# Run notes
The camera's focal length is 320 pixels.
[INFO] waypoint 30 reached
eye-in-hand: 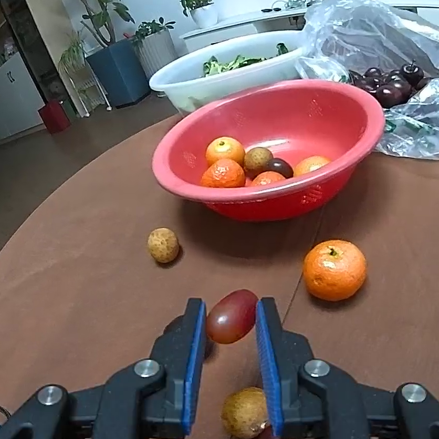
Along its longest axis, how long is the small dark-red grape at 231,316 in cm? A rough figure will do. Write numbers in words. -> Three centimetres
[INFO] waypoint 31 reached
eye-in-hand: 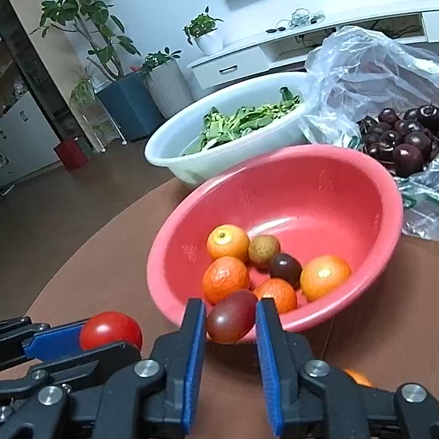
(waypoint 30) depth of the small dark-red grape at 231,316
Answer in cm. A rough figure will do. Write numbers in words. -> Twelve centimetres
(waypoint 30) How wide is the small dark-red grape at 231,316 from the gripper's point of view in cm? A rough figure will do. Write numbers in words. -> Two centimetres
